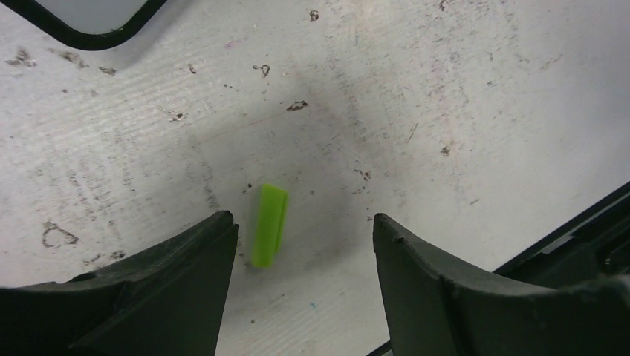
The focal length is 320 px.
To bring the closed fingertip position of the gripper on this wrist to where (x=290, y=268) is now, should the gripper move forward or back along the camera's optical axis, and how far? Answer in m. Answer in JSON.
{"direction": "forward", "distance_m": 0.024}

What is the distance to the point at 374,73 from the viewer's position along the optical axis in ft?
0.56

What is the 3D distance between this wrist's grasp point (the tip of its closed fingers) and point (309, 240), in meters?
0.03

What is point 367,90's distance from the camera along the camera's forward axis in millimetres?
172

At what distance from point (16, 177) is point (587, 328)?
0.588 ft

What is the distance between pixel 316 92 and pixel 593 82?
208mm

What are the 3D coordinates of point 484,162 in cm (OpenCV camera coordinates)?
(11.0, -1.3, 20.5)

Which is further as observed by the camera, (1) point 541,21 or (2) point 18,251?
(1) point 541,21

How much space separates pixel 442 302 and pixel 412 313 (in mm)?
22

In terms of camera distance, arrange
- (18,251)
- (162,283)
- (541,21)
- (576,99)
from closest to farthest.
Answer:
(162,283) → (18,251) → (541,21) → (576,99)

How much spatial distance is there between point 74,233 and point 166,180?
1.75 inches

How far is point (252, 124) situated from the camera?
15.6 centimetres

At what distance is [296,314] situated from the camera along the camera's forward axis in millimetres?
179

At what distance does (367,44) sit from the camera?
168 millimetres

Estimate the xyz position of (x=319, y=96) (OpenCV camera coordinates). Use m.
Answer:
(0.003, -0.044, 0.164)

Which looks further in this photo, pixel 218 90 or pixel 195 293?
pixel 218 90

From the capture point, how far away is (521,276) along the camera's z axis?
9.29 inches

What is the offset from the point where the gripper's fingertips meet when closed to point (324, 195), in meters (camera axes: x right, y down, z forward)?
(0.011, -0.010, 0.024)

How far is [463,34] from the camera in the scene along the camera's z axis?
0.18 metres

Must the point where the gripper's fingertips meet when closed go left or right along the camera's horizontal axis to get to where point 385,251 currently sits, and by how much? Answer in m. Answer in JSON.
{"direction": "right", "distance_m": 0.031}

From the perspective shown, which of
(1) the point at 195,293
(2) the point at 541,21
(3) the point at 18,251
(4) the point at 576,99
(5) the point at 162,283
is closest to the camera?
(5) the point at 162,283

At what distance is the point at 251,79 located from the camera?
0.15 meters

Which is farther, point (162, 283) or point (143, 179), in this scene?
point (143, 179)

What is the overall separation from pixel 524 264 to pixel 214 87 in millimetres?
244

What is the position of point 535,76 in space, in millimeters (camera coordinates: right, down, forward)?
(145, -69, 207)

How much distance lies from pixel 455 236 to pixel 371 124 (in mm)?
95

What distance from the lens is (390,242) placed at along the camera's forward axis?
0.11m
